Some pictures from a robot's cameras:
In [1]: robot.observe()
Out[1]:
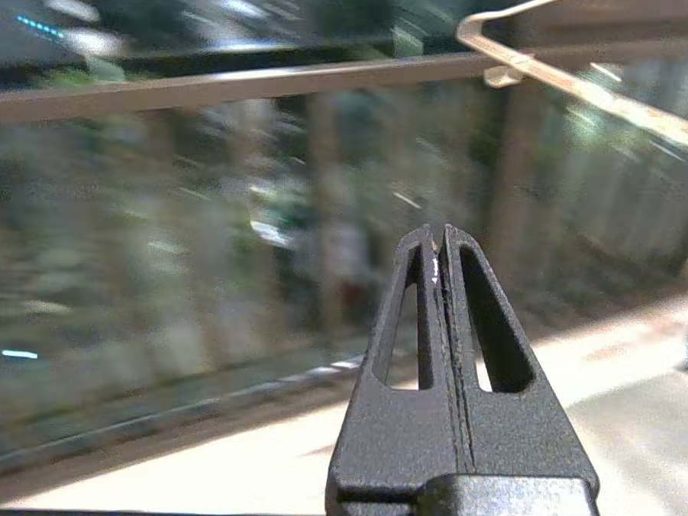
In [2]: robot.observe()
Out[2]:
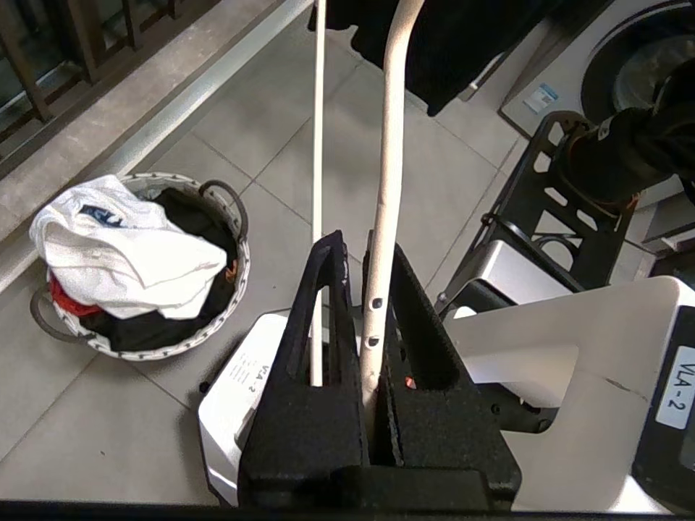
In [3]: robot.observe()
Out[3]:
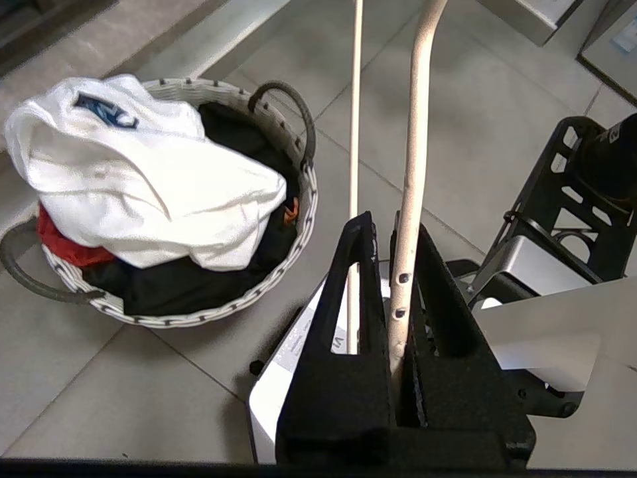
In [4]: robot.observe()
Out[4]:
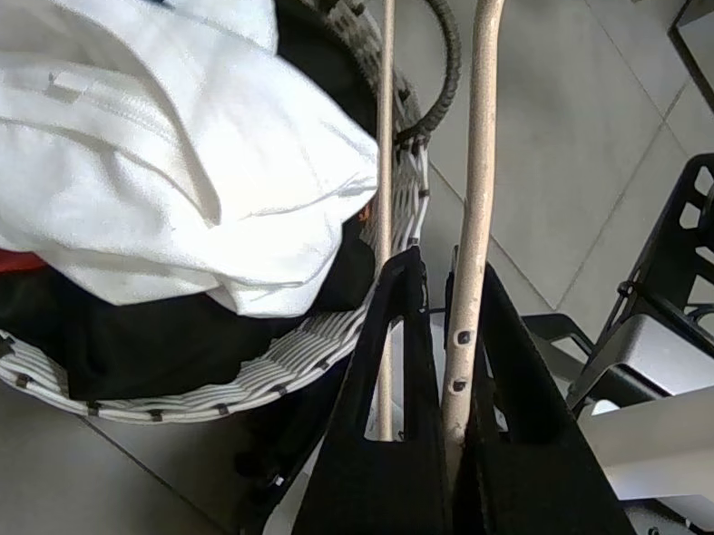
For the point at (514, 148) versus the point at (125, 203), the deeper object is the point at (514, 148).
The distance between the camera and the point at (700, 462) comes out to 298 millimeters.
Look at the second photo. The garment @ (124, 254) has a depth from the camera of 752 millimeters.
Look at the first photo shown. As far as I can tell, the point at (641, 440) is 1354 millimeters from the camera.
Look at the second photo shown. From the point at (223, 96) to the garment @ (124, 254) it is 756 millimeters.
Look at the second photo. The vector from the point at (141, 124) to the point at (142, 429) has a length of 696 millimeters.
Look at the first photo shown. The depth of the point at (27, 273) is 821 millimeters.
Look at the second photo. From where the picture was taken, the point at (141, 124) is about 1008 millimeters away.
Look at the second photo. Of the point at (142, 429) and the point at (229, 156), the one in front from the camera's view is the point at (142, 429).
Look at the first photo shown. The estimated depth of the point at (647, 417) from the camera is 1410 millimeters.
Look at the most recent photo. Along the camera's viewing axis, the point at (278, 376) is 422 millimeters out.
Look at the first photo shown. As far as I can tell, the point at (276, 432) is 1155 millimeters from the camera.
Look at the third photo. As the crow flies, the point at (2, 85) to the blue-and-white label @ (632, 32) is 1457 millimeters.
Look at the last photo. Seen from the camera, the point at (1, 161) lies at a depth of 305 millimeters.
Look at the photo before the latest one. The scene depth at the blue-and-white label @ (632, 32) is 1146 millimeters.
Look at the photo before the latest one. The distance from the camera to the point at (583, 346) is 284 millimeters.
